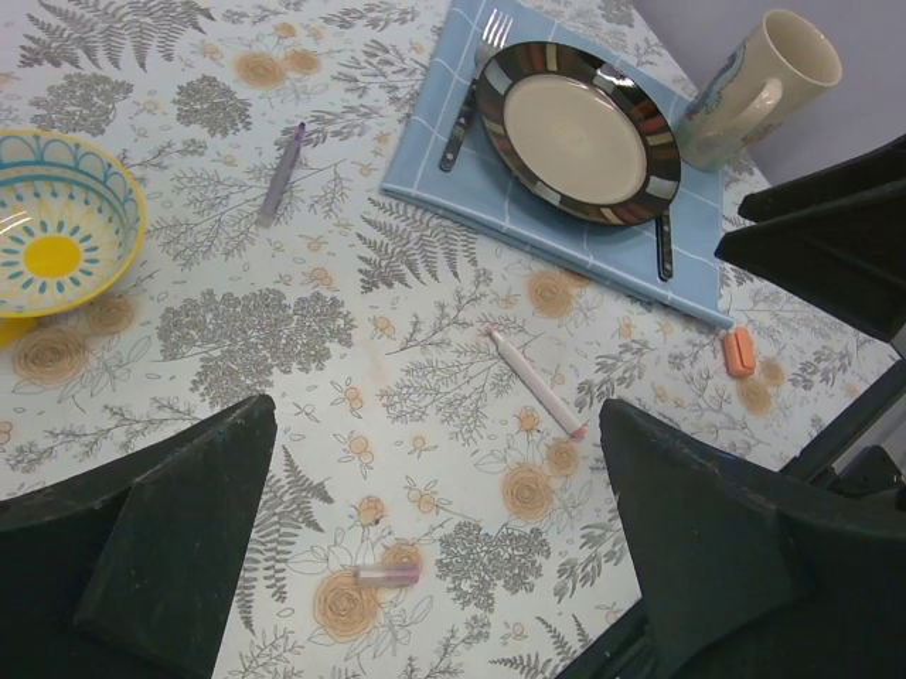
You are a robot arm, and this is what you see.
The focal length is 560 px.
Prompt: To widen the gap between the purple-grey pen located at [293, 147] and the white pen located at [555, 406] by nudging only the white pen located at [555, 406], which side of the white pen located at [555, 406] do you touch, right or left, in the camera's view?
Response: left

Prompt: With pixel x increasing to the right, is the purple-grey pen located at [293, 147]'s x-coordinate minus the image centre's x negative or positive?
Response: negative

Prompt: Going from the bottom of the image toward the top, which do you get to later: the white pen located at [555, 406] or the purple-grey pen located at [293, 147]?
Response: the purple-grey pen

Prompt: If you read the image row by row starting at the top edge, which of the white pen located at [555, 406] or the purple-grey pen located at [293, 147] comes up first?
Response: the purple-grey pen

